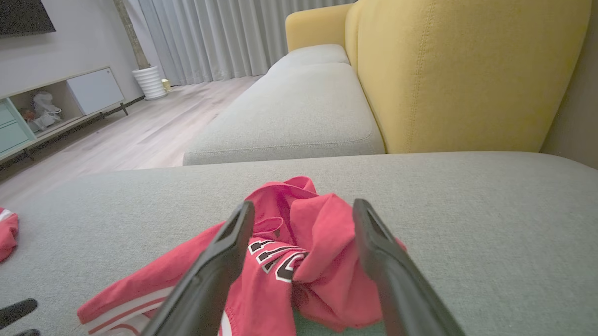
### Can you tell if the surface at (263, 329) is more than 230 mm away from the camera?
no

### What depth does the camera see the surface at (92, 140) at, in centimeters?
about 205 cm

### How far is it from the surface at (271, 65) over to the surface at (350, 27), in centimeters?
about 217 cm

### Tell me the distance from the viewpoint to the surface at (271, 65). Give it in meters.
about 3.70 m

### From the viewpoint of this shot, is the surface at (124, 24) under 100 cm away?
no

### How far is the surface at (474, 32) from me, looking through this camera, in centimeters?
about 42 cm

